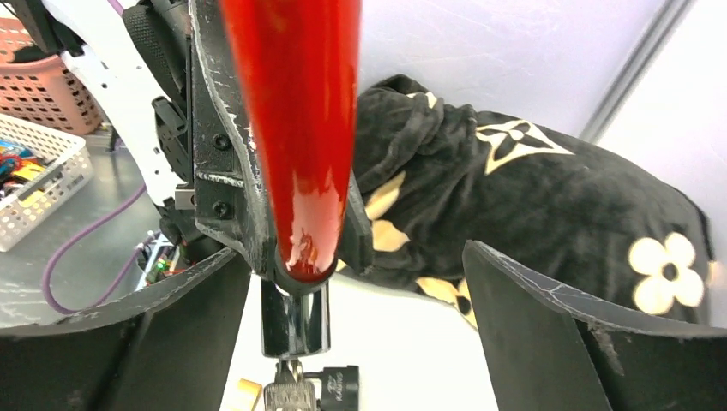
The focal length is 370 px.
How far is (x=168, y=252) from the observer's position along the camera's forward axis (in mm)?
597

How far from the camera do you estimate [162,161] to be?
1.482 feet

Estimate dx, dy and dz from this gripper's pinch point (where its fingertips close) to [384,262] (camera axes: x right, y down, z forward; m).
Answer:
(0.035, 0.065, 0.396)

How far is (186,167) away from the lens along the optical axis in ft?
0.969

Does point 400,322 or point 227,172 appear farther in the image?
point 400,322

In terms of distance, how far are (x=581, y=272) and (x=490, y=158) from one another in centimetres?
18.1

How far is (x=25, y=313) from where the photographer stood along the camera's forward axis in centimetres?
51.3

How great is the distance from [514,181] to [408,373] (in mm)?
295

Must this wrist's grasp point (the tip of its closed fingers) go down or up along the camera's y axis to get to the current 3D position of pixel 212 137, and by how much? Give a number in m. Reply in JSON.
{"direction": "up", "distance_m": 0.047}

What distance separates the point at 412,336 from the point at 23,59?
2.846 feet

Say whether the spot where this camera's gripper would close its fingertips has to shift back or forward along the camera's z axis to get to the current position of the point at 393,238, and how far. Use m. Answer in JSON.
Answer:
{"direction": "forward", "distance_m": 0.371}

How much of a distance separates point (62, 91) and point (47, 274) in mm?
354

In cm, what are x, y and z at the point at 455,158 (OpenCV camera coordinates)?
(12.7, -6.5, 50.2)

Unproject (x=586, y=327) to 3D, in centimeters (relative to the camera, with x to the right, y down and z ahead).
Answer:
(4.3, 2.3, 7.1)

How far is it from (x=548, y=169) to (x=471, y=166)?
0.330ft

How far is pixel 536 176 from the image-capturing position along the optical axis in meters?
0.486

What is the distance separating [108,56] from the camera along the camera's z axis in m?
0.340

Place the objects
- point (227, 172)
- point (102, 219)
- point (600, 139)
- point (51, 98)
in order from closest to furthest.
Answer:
point (227, 172) < point (102, 219) < point (51, 98) < point (600, 139)

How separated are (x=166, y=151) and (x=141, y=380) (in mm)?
270

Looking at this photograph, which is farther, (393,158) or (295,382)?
(393,158)

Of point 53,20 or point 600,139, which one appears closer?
point 53,20

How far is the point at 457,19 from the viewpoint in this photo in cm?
64.5

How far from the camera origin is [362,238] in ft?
0.386

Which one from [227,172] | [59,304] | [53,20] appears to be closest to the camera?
[227,172]

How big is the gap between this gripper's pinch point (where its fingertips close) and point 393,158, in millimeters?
347

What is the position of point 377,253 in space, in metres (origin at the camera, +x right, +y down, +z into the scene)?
(0.023, 0.068, 0.536)

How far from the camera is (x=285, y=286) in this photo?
10.8 cm
